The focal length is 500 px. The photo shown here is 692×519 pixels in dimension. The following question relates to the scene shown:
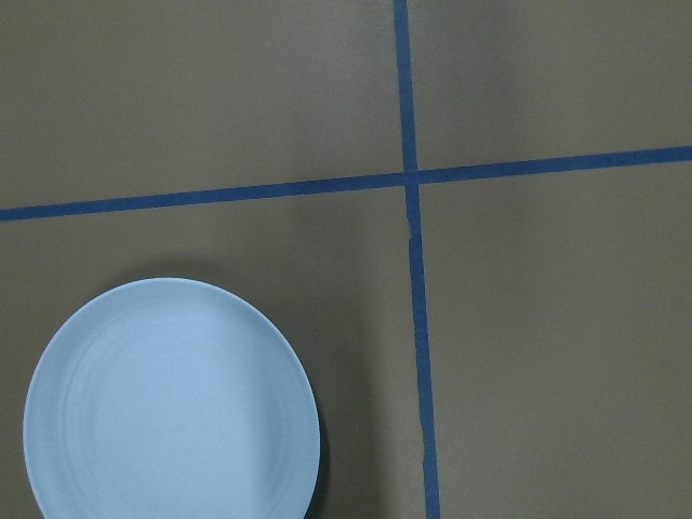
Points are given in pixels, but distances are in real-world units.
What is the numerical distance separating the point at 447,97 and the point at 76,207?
12.14 inches

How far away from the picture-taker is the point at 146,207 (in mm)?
401

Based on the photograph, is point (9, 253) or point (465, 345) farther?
point (9, 253)

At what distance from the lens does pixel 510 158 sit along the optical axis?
36.6cm

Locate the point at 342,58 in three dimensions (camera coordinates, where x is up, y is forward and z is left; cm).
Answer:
(15.3, 38.5, 0.4)

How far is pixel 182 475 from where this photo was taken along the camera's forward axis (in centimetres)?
38.4

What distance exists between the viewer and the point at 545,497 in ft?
1.157

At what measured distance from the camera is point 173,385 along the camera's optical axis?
38.8cm

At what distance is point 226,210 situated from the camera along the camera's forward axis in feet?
1.287

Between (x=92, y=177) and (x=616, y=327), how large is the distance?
41.8 cm

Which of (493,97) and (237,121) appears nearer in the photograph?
(493,97)

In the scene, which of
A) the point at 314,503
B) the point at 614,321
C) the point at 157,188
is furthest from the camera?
the point at 157,188

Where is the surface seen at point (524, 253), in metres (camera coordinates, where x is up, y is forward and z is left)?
(0.003, 0.362, -0.128)

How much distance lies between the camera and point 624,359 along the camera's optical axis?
35.0 cm

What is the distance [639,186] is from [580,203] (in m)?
0.042

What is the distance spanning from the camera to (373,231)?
1.235ft

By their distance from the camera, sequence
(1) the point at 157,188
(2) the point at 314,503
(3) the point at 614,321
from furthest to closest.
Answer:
(1) the point at 157,188 > (2) the point at 314,503 > (3) the point at 614,321

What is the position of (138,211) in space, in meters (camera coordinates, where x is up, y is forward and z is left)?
(0.037, 0.402, 0.167)

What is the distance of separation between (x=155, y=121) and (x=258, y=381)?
22.3 cm

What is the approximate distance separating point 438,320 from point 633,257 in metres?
0.143

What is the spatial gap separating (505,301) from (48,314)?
363 mm

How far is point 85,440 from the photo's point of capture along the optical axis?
0.391m

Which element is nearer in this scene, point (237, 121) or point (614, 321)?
point (614, 321)
